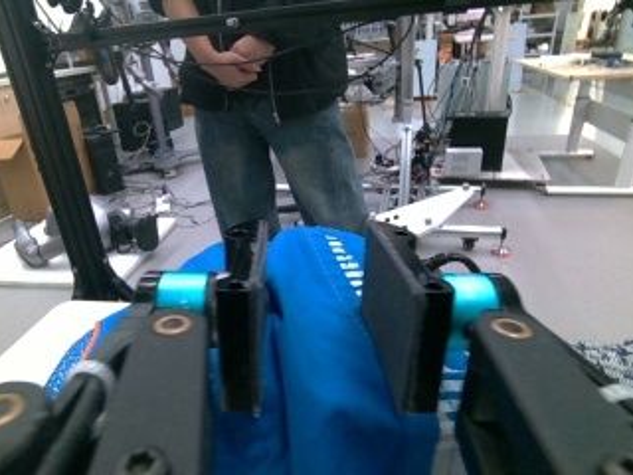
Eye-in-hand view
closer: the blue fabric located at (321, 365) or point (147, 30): The blue fabric located at (321, 365)
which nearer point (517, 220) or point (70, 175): Point (70, 175)
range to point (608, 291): 1.61 metres
